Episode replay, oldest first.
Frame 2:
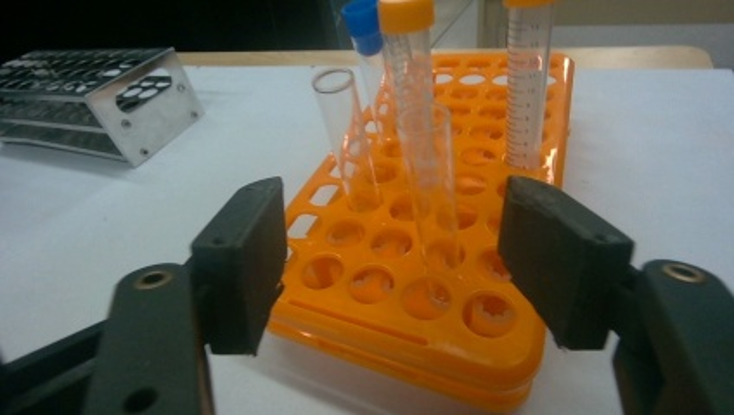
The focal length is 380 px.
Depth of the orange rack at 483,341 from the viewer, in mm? 121 mm
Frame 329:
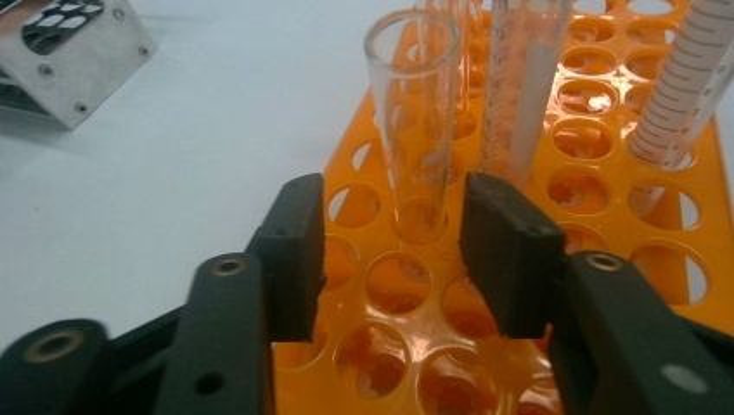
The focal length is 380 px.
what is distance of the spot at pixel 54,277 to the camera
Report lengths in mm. 192 mm
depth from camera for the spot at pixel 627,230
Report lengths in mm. 104 mm
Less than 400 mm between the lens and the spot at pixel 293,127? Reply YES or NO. YES
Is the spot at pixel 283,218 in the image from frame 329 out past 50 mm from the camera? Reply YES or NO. YES
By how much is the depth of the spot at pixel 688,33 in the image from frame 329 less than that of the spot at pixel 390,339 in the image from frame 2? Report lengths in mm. 36 mm
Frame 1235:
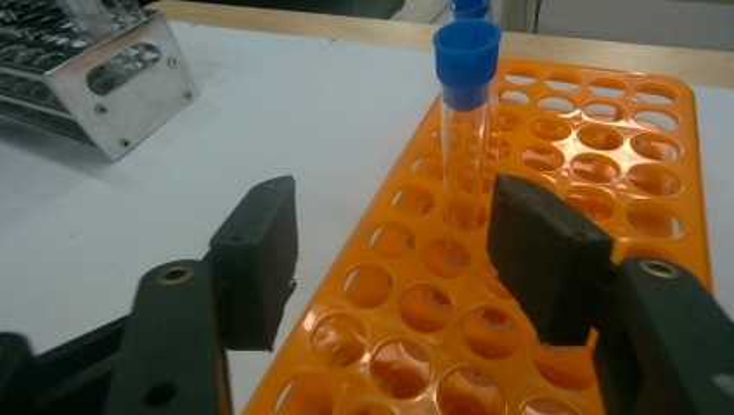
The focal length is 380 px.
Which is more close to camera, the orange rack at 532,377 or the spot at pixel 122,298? The orange rack at 532,377
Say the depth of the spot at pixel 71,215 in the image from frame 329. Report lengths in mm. 216 mm
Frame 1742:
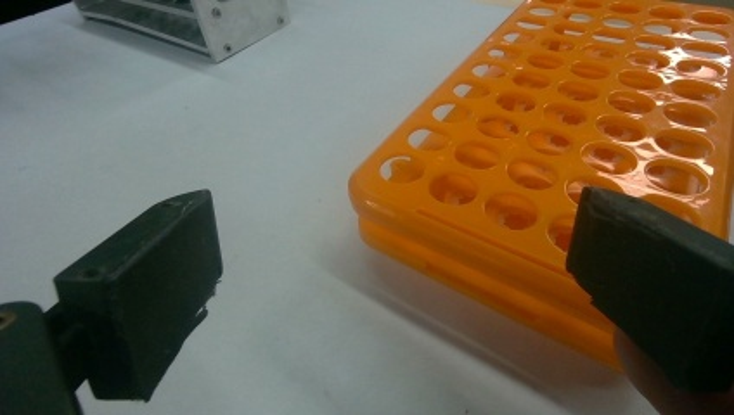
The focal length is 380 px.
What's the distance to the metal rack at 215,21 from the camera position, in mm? 321 mm
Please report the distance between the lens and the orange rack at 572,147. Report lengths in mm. 152 mm
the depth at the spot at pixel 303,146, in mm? 246 mm
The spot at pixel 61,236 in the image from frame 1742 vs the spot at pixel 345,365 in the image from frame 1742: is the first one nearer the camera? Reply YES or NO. NO
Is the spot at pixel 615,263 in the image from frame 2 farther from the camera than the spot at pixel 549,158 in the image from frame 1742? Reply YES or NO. NO
